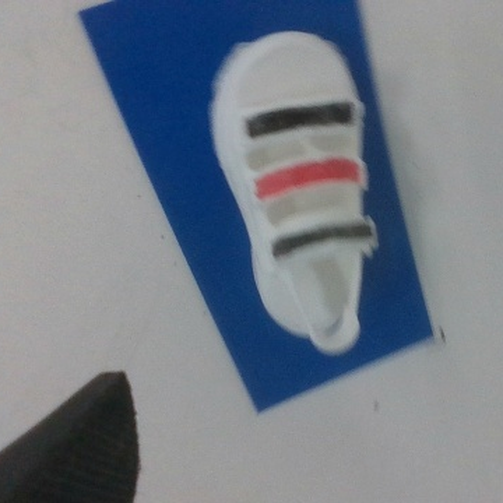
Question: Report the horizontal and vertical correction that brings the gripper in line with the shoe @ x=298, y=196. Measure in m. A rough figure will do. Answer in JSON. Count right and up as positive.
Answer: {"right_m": -0.01, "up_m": 0.01}

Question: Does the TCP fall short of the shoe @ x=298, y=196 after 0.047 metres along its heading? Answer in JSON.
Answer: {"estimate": true}

